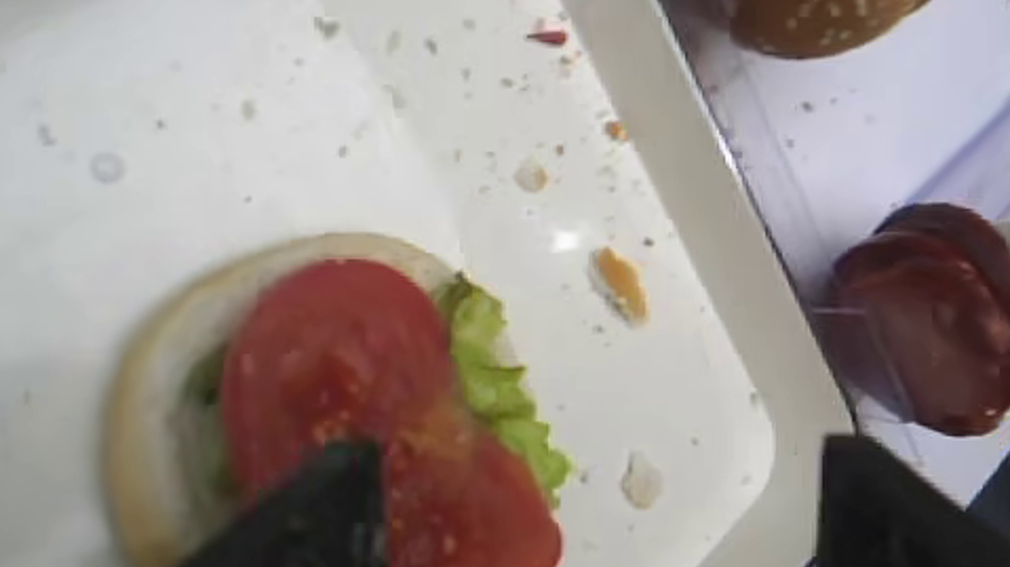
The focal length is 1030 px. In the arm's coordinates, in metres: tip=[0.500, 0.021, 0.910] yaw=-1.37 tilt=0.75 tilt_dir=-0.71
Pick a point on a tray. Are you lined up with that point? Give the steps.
Tray: pixel (283, 55)
Where the gripper would land, going straight down: (251, 432)
Error right in the picture ≈ 0.005 m
Error up in the picture ≈ 0.082 m
Picture right, in the arm's axes = (cos(yaw), sin(yaw)) = (cos(-1.37), sin(-1.37)) = (0.199, -0.980)
Picture up, in the arm's axes = (-sin(yaw), cos(yaw)) = (0.980, 0.199)
Move = error right × picture right + error up × picture up = 0.005 × (0.199, -0.980) + 0.082 × (0.980, 0.199) = (0.081, 0.011) m
Goal = tip + move = (0.500, 0.021) + (0.081, 0.011) = (0.581, 0.032) m
Length of the move = √(0.081² + 0.011²) = 0.082 m
Lined up (within 0.02 m)? 0.082 ≥ 0.02, so no
